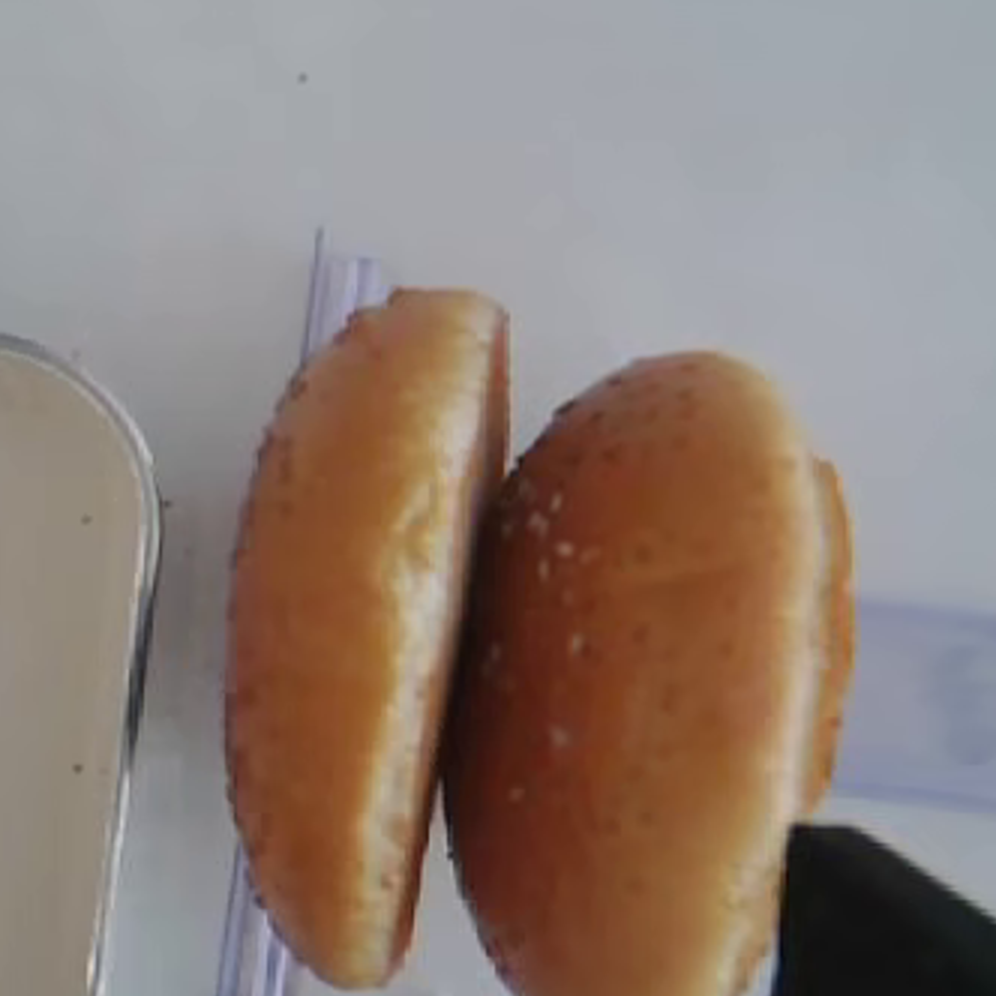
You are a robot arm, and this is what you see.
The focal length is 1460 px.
Please tell me the depth of the bun at pixel x=382, y=457 as seen from the camera. Use centimeters. Digits only.
Answer:
15.9
Along whichever side is longest, how long is the bun at pixel x=382, y=457 (centimeters)? Digits only.
Answer:
8.0
